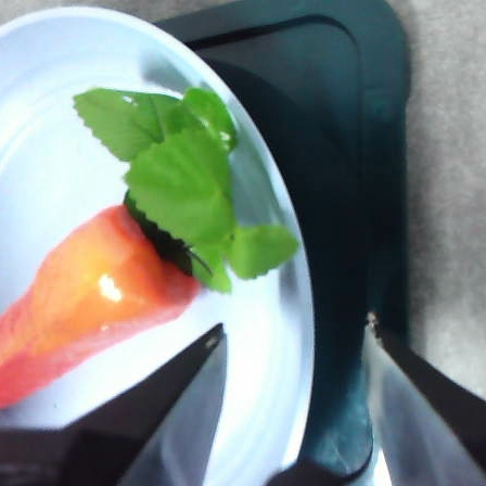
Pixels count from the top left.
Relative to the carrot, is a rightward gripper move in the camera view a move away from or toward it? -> Away from
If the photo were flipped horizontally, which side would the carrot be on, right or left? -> Right
